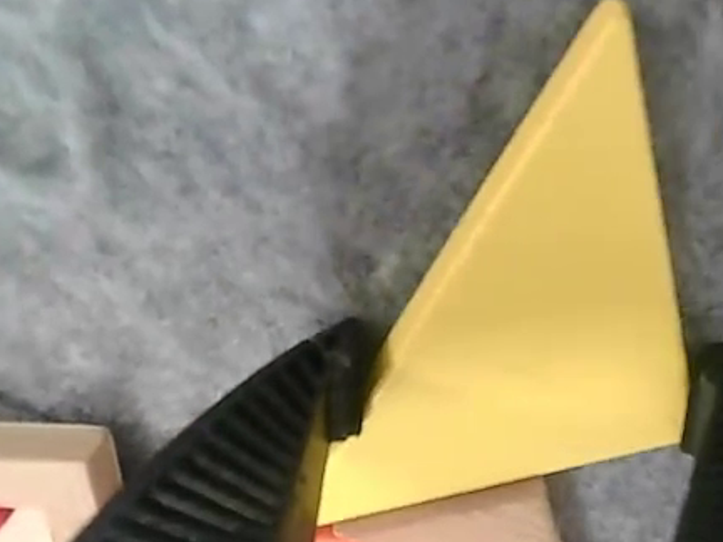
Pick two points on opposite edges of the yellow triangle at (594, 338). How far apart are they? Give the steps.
Actual size ≈ 4.2 cm
Opposite edges: (446, 246), (685, 395)
Apparent size = √((685 - 446)² + (395 - 246)²) = 282 px
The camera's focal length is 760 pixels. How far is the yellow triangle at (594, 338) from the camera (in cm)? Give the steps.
Distance from the camera = focal length × actual size / apparent size = 760 × 4.2 / 282 = 11.3 cm
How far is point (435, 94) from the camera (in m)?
0.10
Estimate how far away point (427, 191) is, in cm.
10.9
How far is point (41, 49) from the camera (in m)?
0.10
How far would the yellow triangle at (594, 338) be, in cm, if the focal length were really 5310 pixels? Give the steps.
Distance from the camera = focal length × actual size / apparent size = 5310 × 4.2 / 282 = 79.1 cm
